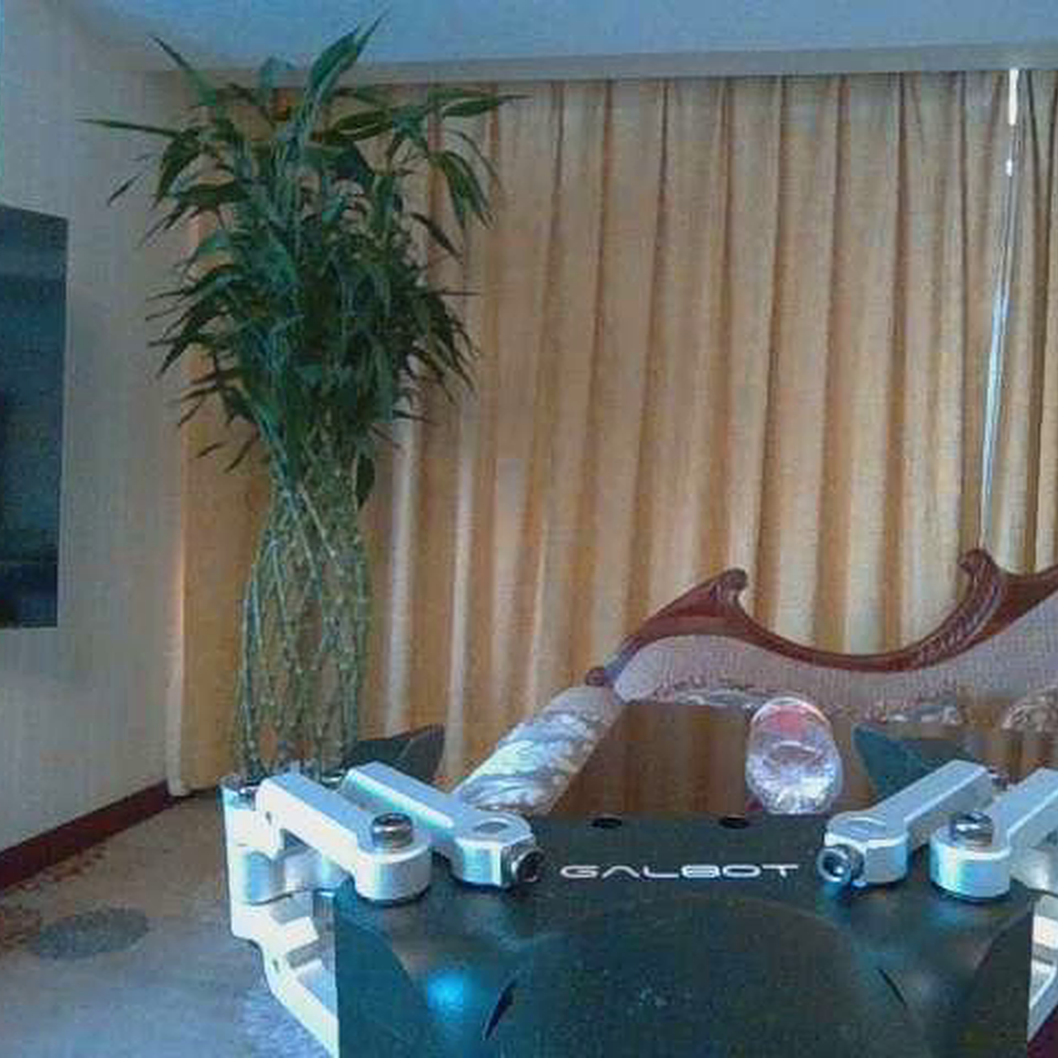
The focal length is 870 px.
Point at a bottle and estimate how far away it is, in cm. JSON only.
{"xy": [794, 752], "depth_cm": 59.6}
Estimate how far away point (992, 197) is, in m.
2.478
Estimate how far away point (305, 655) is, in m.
2.188
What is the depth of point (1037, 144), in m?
2.476
